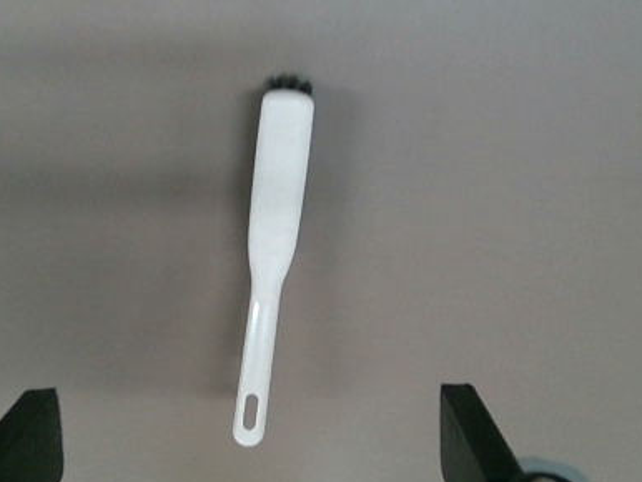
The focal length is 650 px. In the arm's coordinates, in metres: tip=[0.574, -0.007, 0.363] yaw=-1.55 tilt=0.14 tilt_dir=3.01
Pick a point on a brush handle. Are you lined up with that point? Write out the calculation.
Brush handle: at (253, 388)
Going straight down, the gripper lands at: (283, 135)
Error right in the image ~ -0.024 m
Error up in the image ~ -0.196 m
Image right, in the arm's axes = (cos(yaw), sin(yaw)) = (cos(-1.55), sin(-1.55)) = (0.021, -1.000)
Image up, in the arm's axes = (-sin(yaw), cos(yaw)) = (1.000, 0.021)
Move = error right * image right + error up * image up = -0.024 * (0.021, -1.000) + (-0.196) * (1.000, 0.021) = (-0.197, 0.020) m
New position = tip + move = (0.574, -0.007) + (-0.197, 0.020) = (0.377, 0.013) m
Distance to move = sqrt((-0.197)**2 + 0.020**2) = 0.198 m
Lined up (within 0.02 m)? 0.198 >= 0.02, so no
